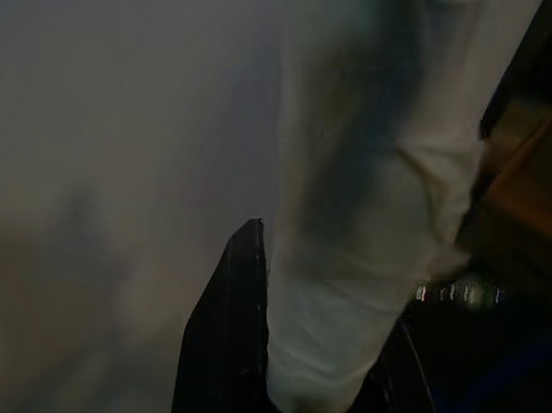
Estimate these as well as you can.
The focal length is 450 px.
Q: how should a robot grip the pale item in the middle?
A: gently, without squeezing hard
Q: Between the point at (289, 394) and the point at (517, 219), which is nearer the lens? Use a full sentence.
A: In this photo, of the point at (517, 219) and the point at (289, 394), the one closer to the camera is the point at (289, 394).
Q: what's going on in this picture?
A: it's a dim, blurry close-up of a pale, creased item by a dark pointed gripper finger, with a plain greyish area on the left and a brownish object on the right.
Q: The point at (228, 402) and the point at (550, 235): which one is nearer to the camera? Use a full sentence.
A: From the camera's viewpoint, the closer of the point at (228, 402) and the point at (550, 235) is the point at (228, 402).
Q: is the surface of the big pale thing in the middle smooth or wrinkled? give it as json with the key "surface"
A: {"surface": "wrinkled"}
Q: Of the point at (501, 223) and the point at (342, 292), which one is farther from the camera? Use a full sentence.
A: In terms of distance to the camera, between the point at (342, 292) and the point at (501, 223) the larger belongs to the point at (501, 223).
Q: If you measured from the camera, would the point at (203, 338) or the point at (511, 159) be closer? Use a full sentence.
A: Of the two, the point at (203, 338) and the point at (511, 159), the one nearest the camera is the point at (203, 338).
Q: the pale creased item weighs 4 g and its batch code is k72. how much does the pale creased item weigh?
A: the pale creased item weighs 4 g.
